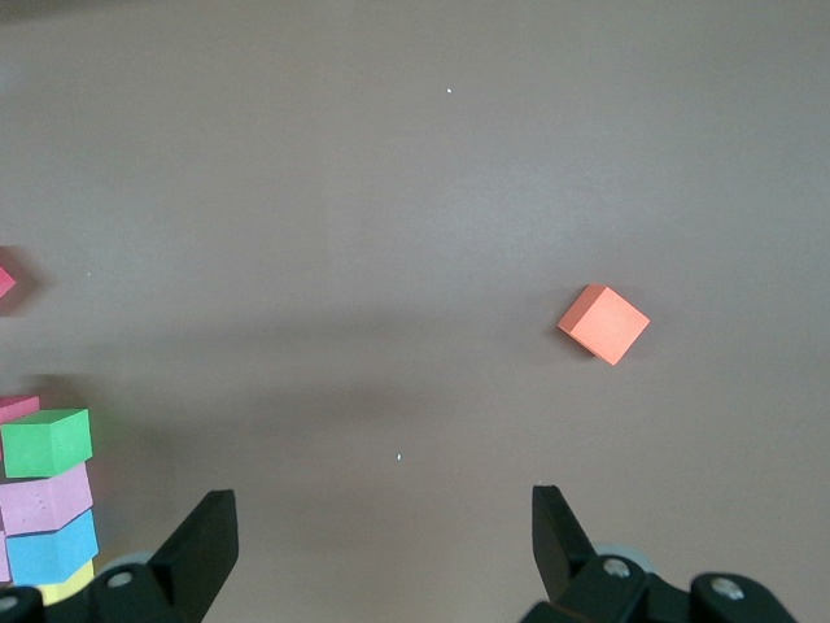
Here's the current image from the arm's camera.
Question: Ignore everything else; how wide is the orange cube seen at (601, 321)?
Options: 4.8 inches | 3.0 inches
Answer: 3.0 inches

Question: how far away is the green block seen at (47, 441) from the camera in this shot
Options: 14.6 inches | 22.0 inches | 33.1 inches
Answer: 22.0 inches

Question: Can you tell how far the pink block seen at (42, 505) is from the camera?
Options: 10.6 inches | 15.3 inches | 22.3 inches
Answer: 22.3 inches

